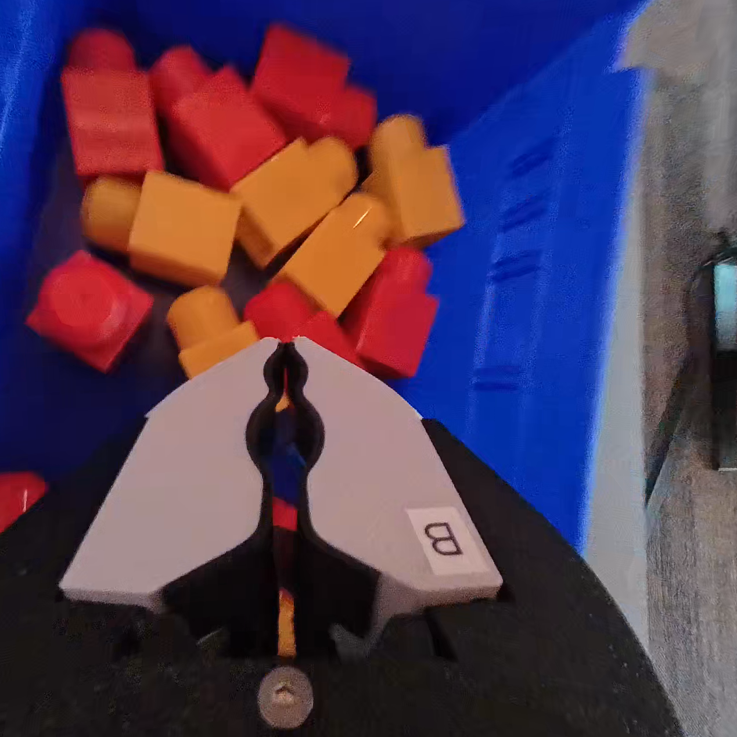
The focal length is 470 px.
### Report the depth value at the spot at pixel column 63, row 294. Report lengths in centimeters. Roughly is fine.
about 13cm

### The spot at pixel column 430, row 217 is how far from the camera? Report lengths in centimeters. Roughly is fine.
about 22cm

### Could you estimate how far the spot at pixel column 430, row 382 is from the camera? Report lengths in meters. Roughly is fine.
about 0.23m

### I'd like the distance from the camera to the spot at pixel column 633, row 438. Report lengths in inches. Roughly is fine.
about 12in

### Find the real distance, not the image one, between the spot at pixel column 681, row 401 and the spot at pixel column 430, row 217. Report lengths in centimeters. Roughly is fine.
about 143cm

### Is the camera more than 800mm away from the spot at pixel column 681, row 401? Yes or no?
yes

